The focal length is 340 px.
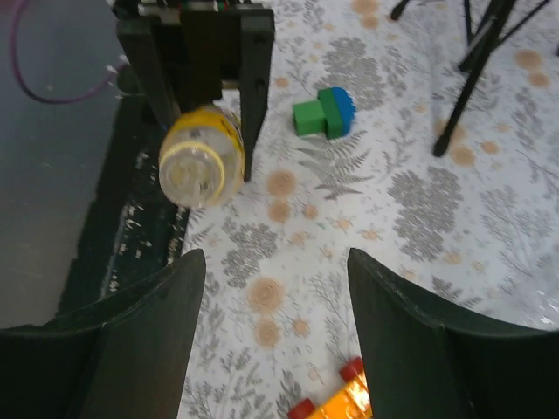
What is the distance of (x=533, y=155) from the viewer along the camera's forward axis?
435 millimetres

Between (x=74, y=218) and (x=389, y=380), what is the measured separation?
478 mm

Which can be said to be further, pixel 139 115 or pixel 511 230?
pixel 139 115

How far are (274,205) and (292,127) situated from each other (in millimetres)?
125

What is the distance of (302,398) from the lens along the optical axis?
13.70 inches

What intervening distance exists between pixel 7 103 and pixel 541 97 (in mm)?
821

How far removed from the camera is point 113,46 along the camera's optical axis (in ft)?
1.943

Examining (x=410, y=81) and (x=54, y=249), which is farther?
(x=410, y=81)

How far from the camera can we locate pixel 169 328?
0.101m

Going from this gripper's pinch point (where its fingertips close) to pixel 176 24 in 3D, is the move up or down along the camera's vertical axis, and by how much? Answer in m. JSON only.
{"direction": "up", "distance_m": 0.148}

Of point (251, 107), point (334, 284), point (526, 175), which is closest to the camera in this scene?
point (251, 107)

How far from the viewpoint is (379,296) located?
104 mm

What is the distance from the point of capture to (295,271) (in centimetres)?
40.2

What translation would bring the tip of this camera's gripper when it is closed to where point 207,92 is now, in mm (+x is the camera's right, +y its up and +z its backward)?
(-60, 122, -140)

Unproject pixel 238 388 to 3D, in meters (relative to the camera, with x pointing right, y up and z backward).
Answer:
(-0.043, -0.184, -0.357)

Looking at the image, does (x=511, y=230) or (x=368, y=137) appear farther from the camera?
(x=368, y=137)

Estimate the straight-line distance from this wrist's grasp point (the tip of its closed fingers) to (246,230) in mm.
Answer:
282

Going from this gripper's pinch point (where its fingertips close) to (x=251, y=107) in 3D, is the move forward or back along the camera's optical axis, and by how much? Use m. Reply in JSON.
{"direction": "forward", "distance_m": 0.108}

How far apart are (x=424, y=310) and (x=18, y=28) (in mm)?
851

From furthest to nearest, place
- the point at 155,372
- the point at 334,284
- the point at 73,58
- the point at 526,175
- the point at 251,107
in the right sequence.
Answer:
1. the point at 73,58
2. the point at 526,175
3. the point at 334,284
4. the point at 251,107
5. the point at 155,372

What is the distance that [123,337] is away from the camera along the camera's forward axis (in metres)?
0.073

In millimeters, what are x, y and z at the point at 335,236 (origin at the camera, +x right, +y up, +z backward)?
(68, -29, -415)

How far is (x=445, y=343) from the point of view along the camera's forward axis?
0.063 metres

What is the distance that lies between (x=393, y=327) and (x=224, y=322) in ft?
1.058

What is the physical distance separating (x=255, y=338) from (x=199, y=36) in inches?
11.67

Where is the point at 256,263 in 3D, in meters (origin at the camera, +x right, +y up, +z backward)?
(-0.028, -0.060, -0.411)

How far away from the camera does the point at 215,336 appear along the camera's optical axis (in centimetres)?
38.1
